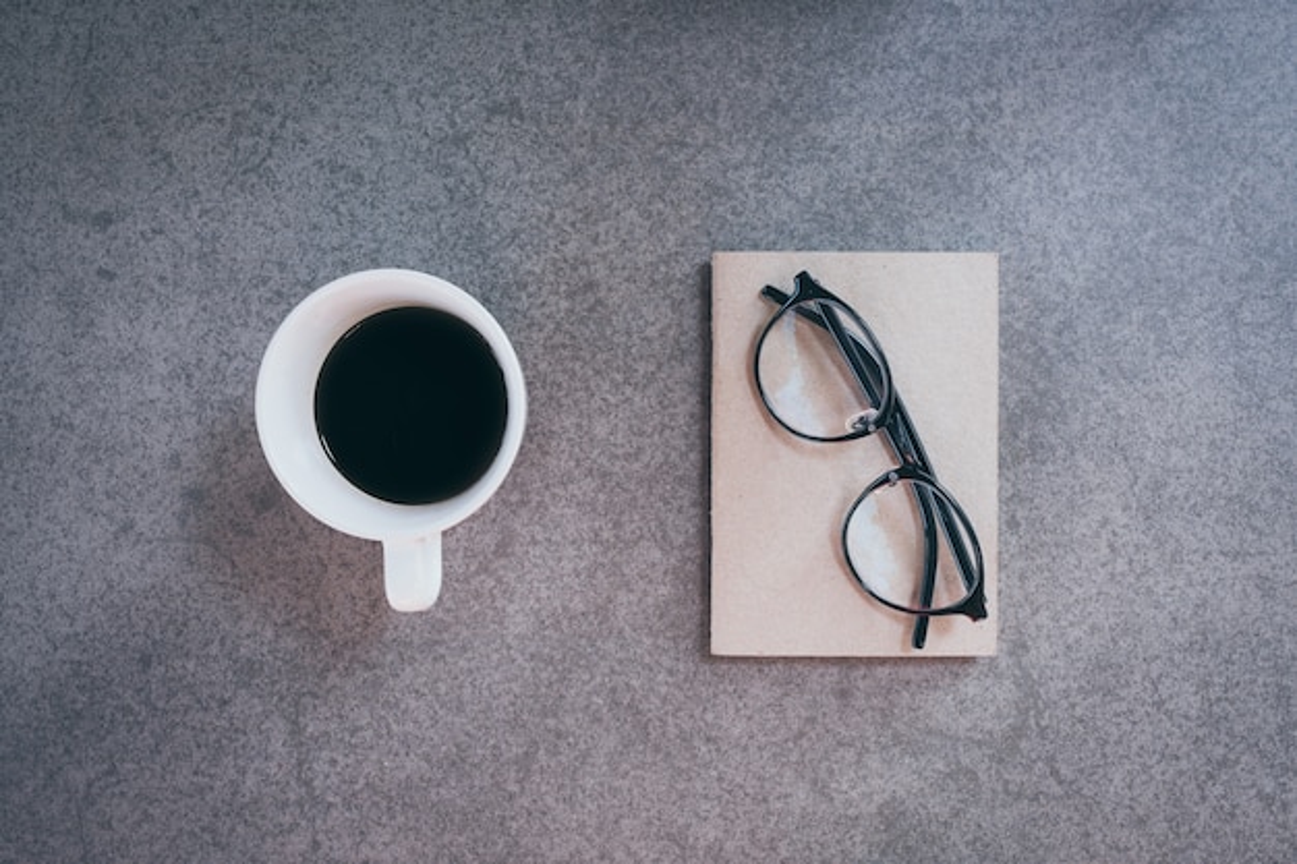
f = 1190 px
### camera to the black eyeglass frame distance pls
Report lengths in cm. Format: JSON
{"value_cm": 44}

### need width of the white coffee mug
Report lengths in cm. Format: JSON
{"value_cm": 8}

### Give me a length estimate for the black eyeglass frame. Report lengths in cm. Format: JSON
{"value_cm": 14}

### Let me know the depth of the eyeglass lens at pixel (819, 371). Report lengths in cm. Format: JSON
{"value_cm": 44}

### Can I get the width of the beige notebook (cm)? Format: JSON
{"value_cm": 11}

### Is the cup of coffee more than 6 cm in width? Format: JSON
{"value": true}

### open gripper how much for the eyeglass lens at pixel (819, 371) (cm)? Format: JSON
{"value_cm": 5}

